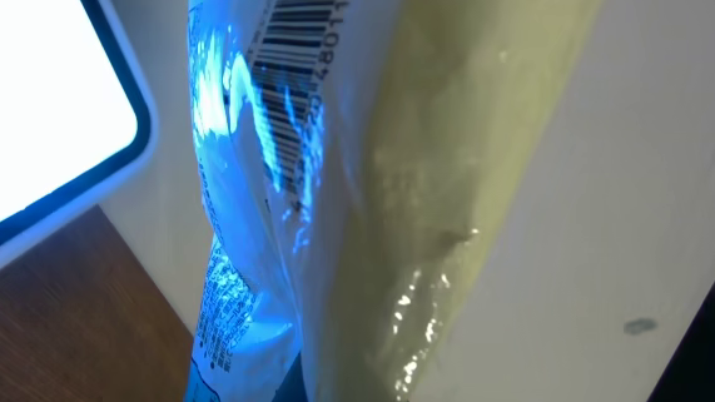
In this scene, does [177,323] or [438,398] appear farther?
[438,398]

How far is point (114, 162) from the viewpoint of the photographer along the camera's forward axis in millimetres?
150

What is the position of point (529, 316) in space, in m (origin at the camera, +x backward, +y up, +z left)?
(-0.290, -0.081, -0.121)

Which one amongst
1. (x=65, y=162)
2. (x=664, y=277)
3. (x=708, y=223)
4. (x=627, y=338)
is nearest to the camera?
(x=65, y=162)

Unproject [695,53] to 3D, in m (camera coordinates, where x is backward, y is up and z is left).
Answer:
(-0.179, 0.063, -0.144)

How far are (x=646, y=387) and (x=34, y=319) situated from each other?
0.432m

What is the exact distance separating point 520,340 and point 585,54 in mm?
211

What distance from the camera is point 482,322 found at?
299 millimetres

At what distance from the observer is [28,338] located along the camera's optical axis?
7.56 inches

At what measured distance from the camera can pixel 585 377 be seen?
0.332 m

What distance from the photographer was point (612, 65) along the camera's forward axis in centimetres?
18.4

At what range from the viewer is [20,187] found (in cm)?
12.1

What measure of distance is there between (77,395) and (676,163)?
34.3 centimetres

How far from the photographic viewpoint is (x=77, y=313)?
22.2 centimetres

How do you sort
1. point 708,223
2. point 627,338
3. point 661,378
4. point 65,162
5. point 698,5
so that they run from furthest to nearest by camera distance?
point 661,378 > point 627,338 > point 708,223 > point 698,5 > point 65,162

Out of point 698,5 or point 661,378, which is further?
point 661,378

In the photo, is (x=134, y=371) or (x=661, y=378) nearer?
(x=134, y=371)

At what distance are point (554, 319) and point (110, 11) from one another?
0.312m

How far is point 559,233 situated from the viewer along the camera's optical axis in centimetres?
24.3

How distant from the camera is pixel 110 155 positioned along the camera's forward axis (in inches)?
5.84

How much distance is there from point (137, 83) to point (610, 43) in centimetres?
19.7

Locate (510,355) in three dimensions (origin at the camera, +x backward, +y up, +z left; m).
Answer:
(-0.320, -0.120, -0.119)

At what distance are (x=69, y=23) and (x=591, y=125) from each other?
22.3 centimetres
